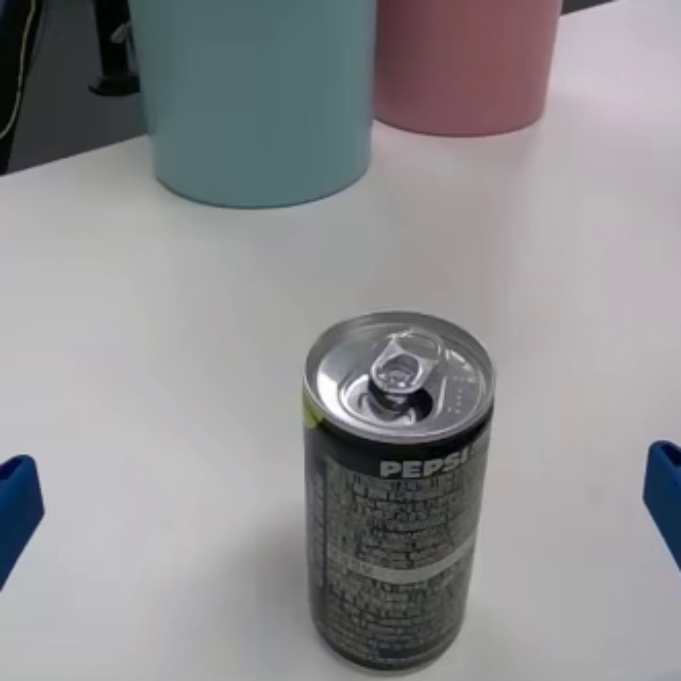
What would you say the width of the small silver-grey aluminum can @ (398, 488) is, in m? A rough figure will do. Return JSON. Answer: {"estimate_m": 0.05}
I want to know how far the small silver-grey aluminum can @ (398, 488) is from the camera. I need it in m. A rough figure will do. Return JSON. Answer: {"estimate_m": 0.21}
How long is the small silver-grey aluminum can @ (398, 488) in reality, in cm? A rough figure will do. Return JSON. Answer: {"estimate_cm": 11}
